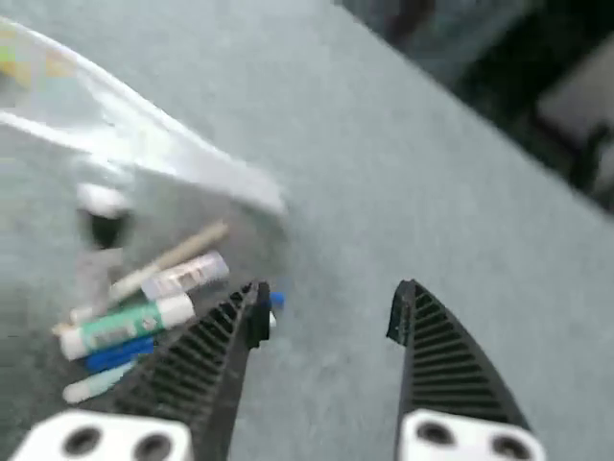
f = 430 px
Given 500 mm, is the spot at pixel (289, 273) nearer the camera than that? yes
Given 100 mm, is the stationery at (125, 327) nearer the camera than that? no
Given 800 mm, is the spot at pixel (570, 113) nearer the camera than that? no
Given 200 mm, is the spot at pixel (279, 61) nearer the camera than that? no
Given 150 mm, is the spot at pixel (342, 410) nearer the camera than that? no
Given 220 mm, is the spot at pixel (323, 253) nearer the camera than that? no
